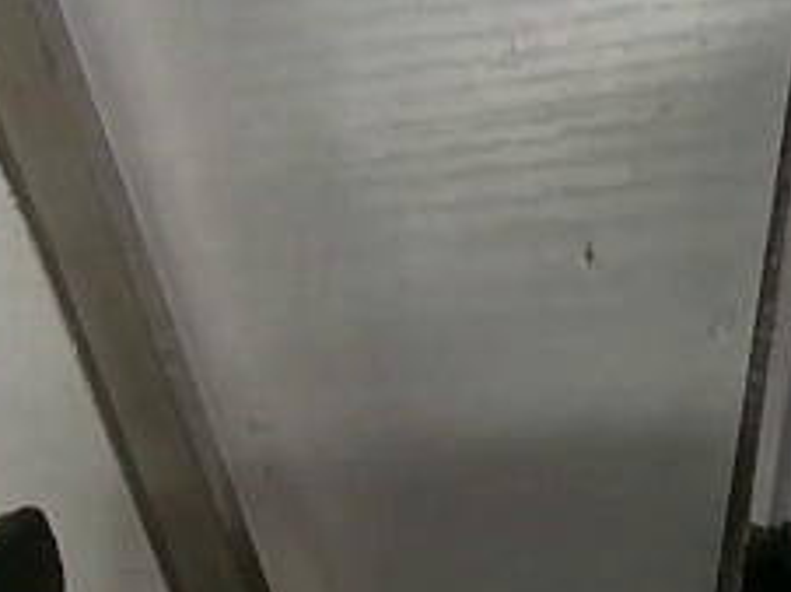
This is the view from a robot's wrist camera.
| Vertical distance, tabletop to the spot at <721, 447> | 0 mm |
